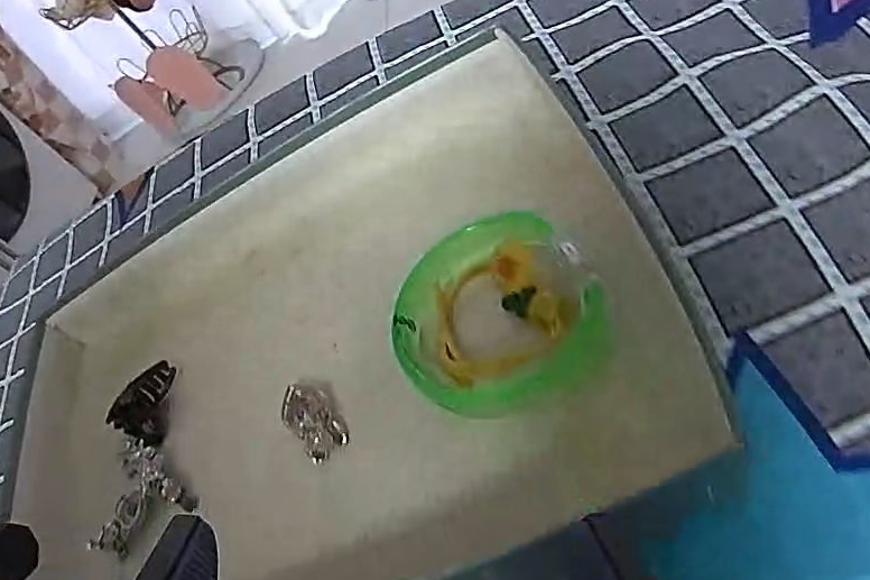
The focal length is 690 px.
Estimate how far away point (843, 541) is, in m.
0.143
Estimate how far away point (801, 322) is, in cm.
17.8
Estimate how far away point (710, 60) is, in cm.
24.2
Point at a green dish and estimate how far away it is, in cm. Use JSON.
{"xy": [585, 344], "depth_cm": 19.9}
